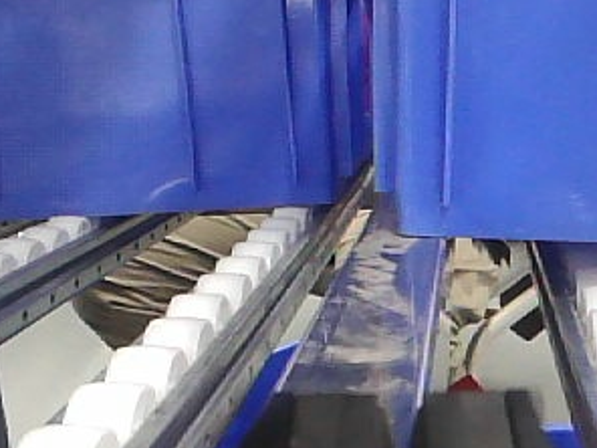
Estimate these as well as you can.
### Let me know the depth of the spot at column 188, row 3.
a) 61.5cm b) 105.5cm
a)

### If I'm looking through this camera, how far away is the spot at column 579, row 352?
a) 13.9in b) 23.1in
a)

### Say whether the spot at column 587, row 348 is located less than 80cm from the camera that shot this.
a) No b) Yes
b)

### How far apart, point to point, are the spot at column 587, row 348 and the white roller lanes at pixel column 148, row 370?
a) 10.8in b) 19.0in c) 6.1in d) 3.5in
c)

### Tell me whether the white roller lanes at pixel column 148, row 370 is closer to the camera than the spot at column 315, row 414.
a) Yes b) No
b)

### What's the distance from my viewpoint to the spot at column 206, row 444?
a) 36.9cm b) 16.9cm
a)

